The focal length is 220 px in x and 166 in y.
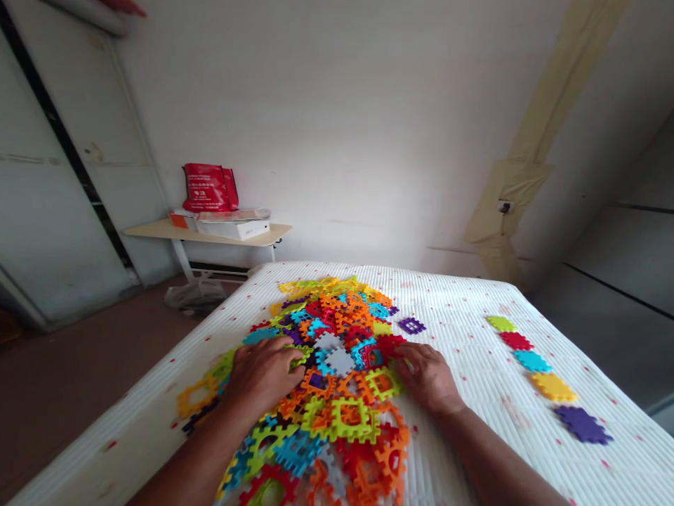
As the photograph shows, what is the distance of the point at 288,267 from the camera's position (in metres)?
0.763

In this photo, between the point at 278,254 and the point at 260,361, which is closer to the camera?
the point at 260,361

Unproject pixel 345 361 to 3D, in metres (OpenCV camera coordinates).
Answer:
(0.017, 0.248, 0.384)

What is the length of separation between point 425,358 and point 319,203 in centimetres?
116.7

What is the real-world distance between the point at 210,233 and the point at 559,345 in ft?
4.795

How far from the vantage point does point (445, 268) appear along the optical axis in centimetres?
142.4

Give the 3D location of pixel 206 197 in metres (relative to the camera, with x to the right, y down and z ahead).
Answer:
(-0.720, -0.409, 1.319)

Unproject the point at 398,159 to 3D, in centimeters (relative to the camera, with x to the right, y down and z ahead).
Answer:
(30.8, -61.3, 105.3)

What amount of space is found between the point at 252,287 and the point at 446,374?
52.8cm

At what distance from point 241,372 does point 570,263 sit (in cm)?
130.6

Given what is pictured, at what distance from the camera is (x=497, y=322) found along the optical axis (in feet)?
1.687

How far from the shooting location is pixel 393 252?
4.528ft

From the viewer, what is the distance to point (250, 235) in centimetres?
125.8

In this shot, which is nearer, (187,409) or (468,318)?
(187,409)

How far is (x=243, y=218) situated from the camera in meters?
1.348

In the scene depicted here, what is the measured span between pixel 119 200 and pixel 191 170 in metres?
0.492

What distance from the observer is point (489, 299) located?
1.989ft

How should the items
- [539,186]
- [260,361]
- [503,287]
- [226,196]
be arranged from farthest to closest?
[226,196] > [539,186] > [503,287] > [260,361]

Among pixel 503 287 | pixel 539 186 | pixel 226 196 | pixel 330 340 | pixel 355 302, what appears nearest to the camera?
pixel 330 340

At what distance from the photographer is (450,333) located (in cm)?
48.0

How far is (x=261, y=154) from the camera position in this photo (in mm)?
1252

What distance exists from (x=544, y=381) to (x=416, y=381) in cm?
25.8

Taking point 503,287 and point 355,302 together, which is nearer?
point 355,302
